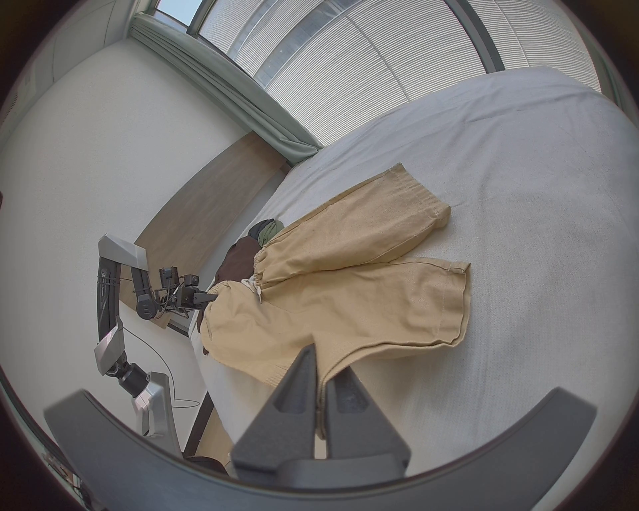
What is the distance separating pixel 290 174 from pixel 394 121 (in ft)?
2.754

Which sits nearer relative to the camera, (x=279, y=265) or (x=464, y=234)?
(x=464, y=234)

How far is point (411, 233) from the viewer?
7.88 inches

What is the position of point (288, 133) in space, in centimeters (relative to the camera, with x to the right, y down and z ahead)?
(-22.0, -90.5, 110.5)

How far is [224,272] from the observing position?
1.877 feet

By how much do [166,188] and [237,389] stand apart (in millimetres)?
1135

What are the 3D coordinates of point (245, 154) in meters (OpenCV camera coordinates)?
(-0.548, -0.763, 1.121)

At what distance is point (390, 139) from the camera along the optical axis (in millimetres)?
481

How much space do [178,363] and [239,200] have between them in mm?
1100

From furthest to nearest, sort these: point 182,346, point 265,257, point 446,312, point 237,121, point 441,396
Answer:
point 237,121, point 182,346, point 265,257, point 446,312, point 441,396

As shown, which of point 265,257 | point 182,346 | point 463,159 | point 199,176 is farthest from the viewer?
point 199,176

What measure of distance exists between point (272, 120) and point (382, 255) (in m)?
1.340

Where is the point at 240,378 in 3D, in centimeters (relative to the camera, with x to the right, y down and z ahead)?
(-15.2, 23.7, 27.5)

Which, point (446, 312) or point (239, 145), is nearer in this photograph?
point (446, 312)

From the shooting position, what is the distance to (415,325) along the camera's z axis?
144 mm

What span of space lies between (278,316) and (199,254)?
852 millimetres

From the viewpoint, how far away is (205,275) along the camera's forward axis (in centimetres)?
89.4

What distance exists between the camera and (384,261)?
0.225 meters

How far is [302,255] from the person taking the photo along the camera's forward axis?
30.5 cm

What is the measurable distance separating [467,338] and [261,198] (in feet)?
4.230

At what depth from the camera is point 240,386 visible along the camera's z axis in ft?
0.852

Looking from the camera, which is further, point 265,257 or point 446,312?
point 265,257

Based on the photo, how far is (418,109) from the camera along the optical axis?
51.4 centimetres
